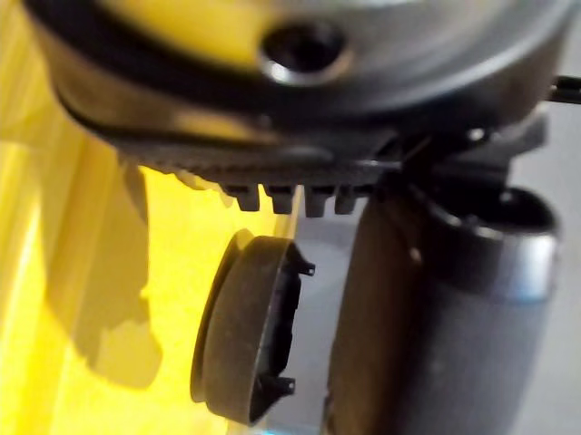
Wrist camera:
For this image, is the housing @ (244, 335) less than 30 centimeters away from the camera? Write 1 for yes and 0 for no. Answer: 1
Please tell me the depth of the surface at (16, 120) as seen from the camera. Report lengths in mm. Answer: Roughly 70 millimeters.
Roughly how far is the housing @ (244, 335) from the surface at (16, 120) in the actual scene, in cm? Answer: Looks like 15.1 centimeters.
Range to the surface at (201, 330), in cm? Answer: It's about 18.7 centimeters away.
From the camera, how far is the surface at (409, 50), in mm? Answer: The camera is 41 millimeters from the surface at (409, 50).
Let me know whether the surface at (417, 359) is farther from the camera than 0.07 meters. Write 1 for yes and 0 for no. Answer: 0
